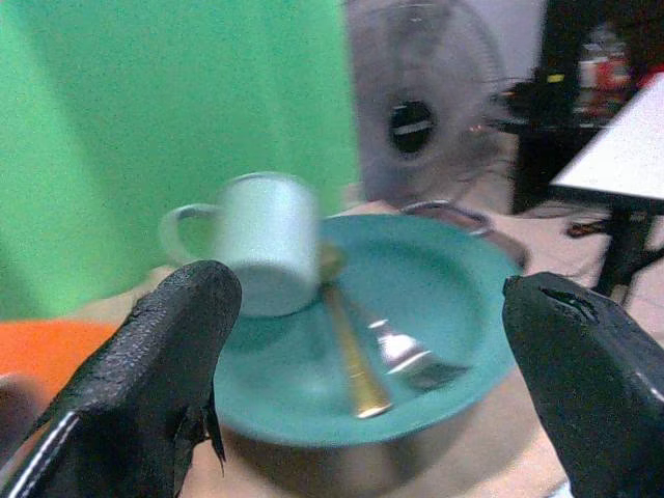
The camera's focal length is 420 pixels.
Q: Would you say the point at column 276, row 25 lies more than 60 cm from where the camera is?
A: nope
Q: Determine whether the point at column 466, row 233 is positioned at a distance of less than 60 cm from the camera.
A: yep
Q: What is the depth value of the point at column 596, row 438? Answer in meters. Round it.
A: 0.07 m
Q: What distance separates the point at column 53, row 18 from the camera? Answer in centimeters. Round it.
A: 28 cm
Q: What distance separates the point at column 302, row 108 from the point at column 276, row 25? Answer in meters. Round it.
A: 0.07 m
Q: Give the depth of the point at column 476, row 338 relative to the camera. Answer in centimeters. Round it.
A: 23 cm
